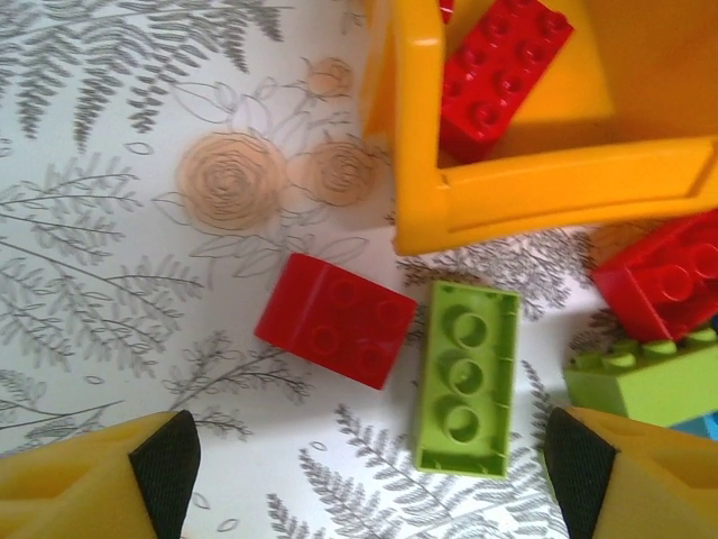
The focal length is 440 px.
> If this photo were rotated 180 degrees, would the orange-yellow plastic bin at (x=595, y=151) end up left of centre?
yes
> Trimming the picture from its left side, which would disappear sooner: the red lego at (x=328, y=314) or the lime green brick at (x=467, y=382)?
the red lego
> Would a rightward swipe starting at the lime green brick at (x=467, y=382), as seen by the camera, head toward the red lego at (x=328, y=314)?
no
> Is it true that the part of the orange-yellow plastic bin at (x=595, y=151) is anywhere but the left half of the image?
yes
